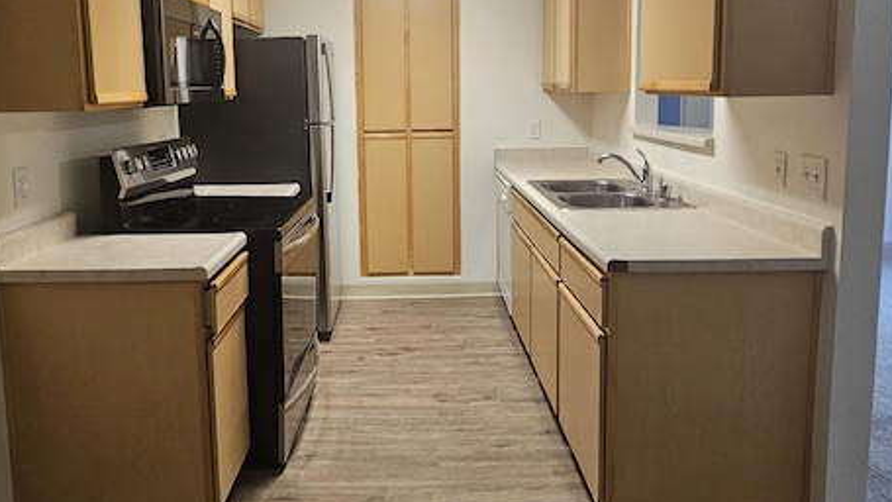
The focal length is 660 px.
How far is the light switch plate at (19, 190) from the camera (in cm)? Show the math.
Edge pixels: (19, 166), (22, 207)
Physical size ≈ 13.3 cm
Size in pixels = √((22 - 19)² + (207 - 166)²) = 41 px
Distance from the camera = focal length · physical size / size in pixels = 660 · 13.3 / 41 = 214.1 cm
